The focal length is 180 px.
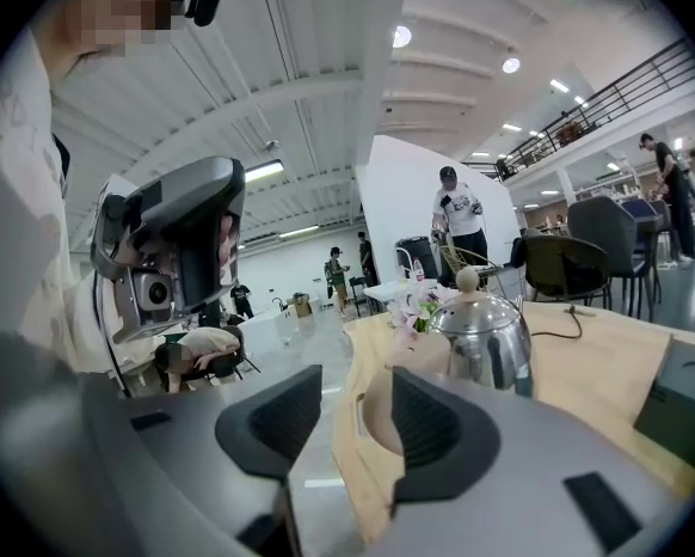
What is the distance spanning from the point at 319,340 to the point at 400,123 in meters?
6.632

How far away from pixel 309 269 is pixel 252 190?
262.7 centimetres

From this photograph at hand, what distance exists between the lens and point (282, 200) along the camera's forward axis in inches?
134.02

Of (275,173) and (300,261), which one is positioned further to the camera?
(300,261)

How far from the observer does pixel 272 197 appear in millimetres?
2952

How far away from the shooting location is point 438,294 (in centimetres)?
36.8

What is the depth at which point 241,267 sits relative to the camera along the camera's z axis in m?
4.851

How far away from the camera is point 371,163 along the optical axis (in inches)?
111.64

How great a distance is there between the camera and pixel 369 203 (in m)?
2.804

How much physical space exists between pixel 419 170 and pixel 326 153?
180.5cm

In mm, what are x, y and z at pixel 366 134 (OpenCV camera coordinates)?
(219, -1771, 1864)

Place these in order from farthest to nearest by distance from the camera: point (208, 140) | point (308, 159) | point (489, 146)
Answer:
point (489, 146) > point (308, 159) > point (208, 140)

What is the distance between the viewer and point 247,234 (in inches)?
172.55

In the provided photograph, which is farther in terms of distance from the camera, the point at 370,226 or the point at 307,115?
the point at 370,226

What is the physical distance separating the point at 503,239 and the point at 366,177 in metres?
3.234

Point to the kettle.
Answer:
[484, 337]

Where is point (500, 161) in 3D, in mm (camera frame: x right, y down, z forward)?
(5037, -3846, 4199)

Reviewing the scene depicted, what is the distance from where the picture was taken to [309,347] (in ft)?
9.339
